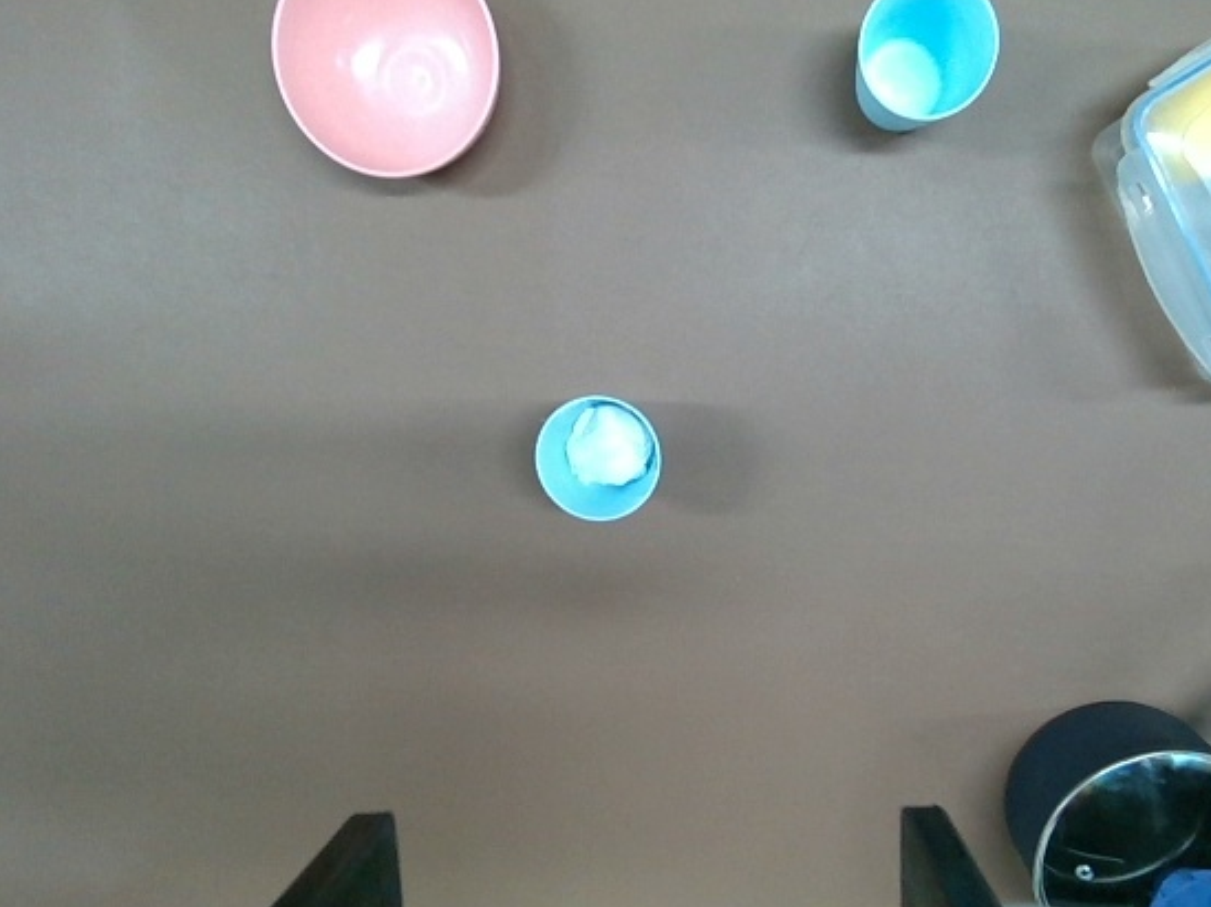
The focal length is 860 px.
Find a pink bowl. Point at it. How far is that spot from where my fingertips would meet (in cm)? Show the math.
Where the fingertips would meet: at (652, 819), depth ~ 16.4 cm
Pink bowl: at (382, 58), depth ~ 53.8 cm
Forward = object depth - fingertip depth = 53.8 - 16.4 = 37.4 cm
Right of the fingertips ~ -19.7 cm
Down from the fingertips ~ -34.6 cm
Straight-line distance = sqrt(forward**2 + right**2 + down**2) = sqrt(37.4**2 + (-19.7)**2 + (-34.6)**2) = 54.6 cm
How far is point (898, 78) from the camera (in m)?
0.540
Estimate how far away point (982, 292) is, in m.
0.571
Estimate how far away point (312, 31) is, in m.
0.518
